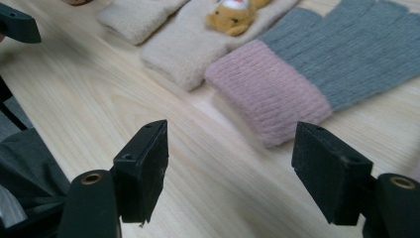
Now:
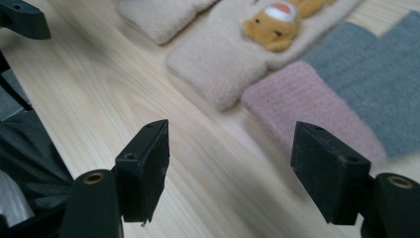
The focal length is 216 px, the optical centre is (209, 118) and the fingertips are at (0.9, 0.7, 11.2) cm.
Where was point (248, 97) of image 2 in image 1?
[209, 73]
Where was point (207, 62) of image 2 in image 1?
[175, 50]
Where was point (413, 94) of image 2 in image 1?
[351, 56]
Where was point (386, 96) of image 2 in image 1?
[329, 60]
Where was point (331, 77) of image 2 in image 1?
[281, 50]
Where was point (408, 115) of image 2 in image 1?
[347, 72]
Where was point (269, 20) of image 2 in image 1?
[225, 9]
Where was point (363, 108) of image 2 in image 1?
[309, 71]
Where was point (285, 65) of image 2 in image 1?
[242, 45]
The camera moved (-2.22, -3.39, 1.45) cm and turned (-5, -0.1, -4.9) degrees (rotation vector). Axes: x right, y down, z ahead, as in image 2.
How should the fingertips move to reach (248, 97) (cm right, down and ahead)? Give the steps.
Match in image 1: (209, 73)
Lens distortion: small
With the camera's turn undone = (209, 73) rotated by (5, 0.1, 4.9) degrees = (214, 53)
Shift in y = 53 - 97 = -44 px
Pixels from centre = 53 - 118 = -65 px
Depth = (focal length * move down - pixels from centre * move ahead) / shift = (216 * (-3.39) - (-65) * 1.45) / (-44) = (-732.24 - (-94.25)) / (-44) = -637.99 / (-44) = 14.5 cm
Right of the camera = (x - centre x) * depth / focal length = (248 - 209) * 14.5 / 216 = 2.6 cm
Down from the camera = (y - centre y) * depth / focal length = (97 - 118) * 14.5 / 216 = -1.4 cm
From the fingertips = (right, down, depth) - fingertips = (2.6, -1.4, 14.5) - (0.9, 0.7, 11.2) = (1.7, -2.1, 3.3) cm
Is that point where the fingertips would close? no
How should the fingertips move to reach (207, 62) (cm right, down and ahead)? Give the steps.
Match in image 1: (175, 50)
Lens distortion: small
With the camera's turn undone = (175, 50) rotated by (5, 0.1, 4.9) degrees = (181, 26)
Shift in y = 26 - 62 = -36 px
Pixels from centre = 26 - 118 = -92 px
Depth = (focal length * move down - pixels from centre * move ahead) / shift = (216 * (-3.39) - (-92) * 1.45) / (-36) = (-732.24 - (-133.4)) / (-36) = -598.84 / (-36) = 16.6 cm
Right of the camera = (x - centre x) * depth / focal length = (207 - 209) * 16.6 / 216 = -0.2 cm
Down from the camera = (y - centre y) * depth / focal length = (62 - 118) * 16.6 / 216 = -4.3 cm
From the fingertips = (right, down, depth) - fingertips = (-0.2, -4.3, 16.6) - (0.9, 0.7, 11.2) = (-1.1, -5.0, 5.4) cm
Is that point where the fingertips would close? no
